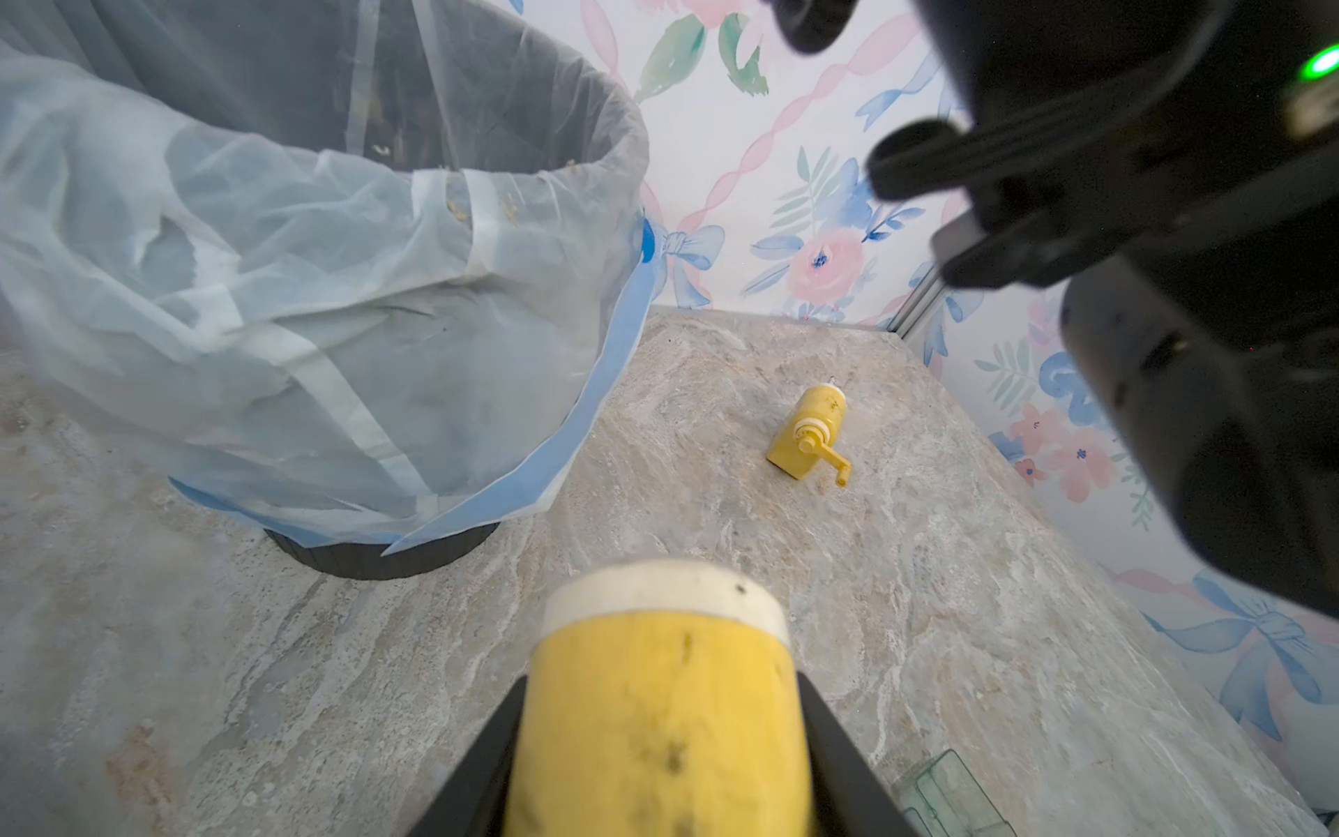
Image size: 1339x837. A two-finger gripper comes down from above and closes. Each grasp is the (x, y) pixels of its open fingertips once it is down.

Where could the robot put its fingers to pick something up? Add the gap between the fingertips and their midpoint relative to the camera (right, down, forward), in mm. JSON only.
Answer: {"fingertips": [[776, 421], [847, 438]], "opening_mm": 85, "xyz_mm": [159, 4, 489]}

